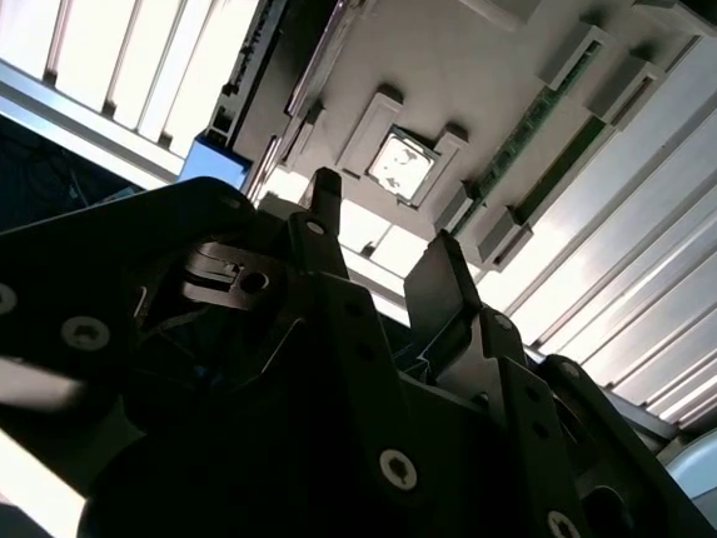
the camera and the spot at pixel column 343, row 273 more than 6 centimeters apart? yep
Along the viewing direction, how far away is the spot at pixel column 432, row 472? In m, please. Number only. 0.066
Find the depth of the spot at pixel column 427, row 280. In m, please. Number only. 0.150
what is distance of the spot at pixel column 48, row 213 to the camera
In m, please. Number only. 1.305
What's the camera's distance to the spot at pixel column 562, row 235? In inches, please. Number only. 13.8
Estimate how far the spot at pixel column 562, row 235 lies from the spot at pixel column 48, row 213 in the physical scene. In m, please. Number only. 1.376
